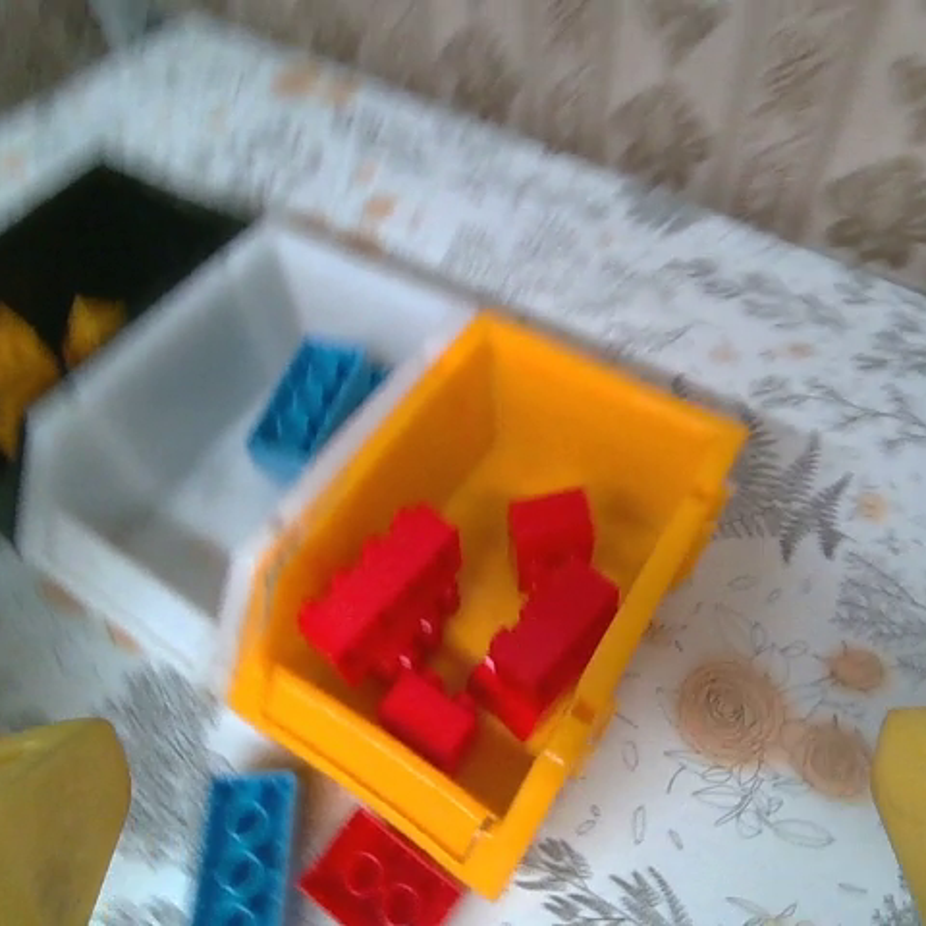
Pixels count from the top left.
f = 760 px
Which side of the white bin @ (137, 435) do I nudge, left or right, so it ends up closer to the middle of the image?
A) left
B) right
A)
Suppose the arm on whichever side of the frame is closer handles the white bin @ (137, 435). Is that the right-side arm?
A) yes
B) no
B)
